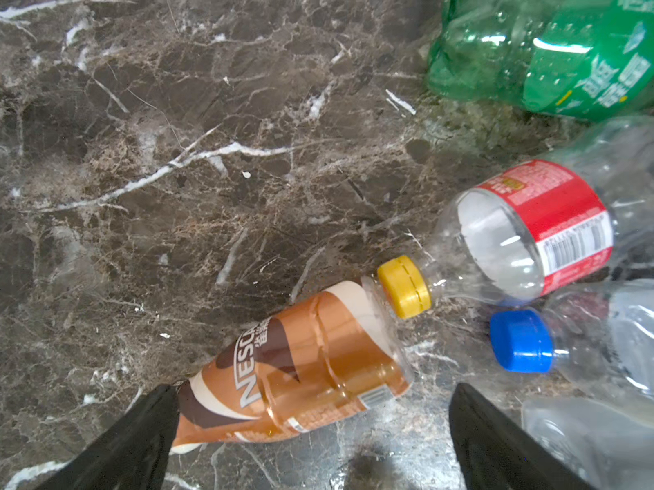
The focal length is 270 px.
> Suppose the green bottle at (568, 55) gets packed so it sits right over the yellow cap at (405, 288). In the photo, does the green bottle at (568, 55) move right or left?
left
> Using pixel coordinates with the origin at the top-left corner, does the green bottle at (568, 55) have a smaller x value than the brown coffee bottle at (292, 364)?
no
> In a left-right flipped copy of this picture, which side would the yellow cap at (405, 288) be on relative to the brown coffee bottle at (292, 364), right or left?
left
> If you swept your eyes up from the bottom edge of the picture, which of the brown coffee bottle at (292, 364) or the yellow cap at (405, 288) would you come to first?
the brown coffee bottle
